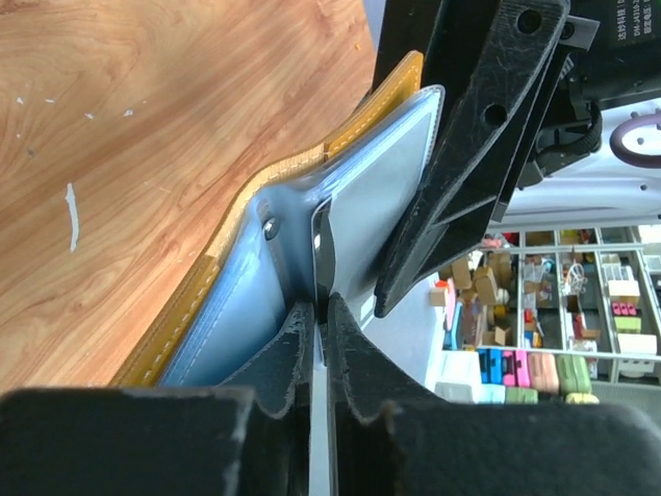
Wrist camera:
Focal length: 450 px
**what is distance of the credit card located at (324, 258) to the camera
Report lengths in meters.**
Looks like 0.118 m.

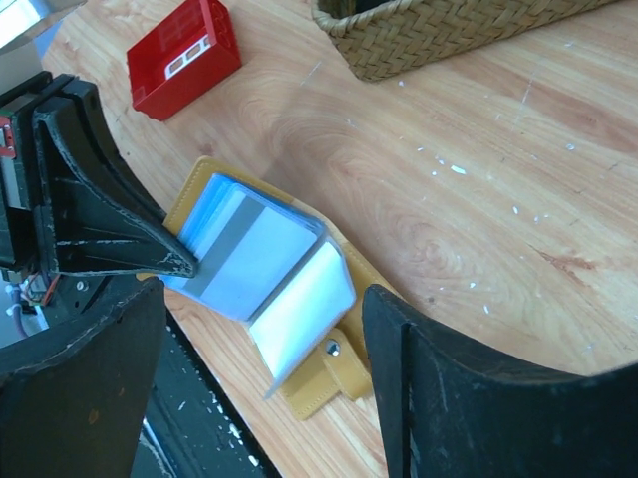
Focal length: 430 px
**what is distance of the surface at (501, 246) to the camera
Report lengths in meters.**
Looks like 0.234 m.

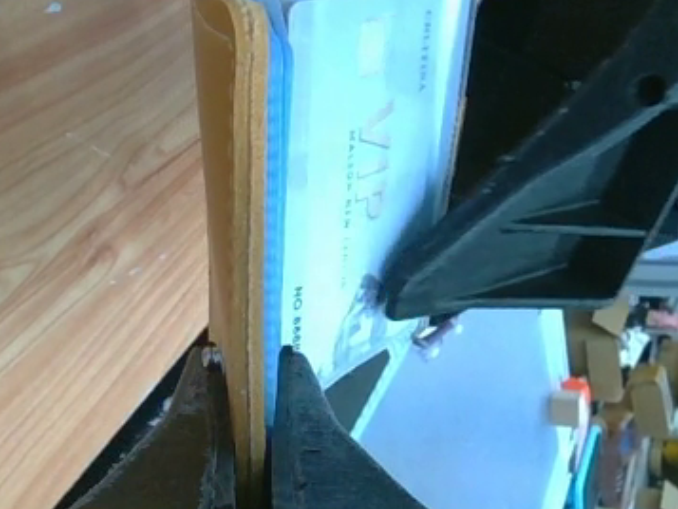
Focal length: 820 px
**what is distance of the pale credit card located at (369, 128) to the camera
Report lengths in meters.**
Looks like 0.175 m.

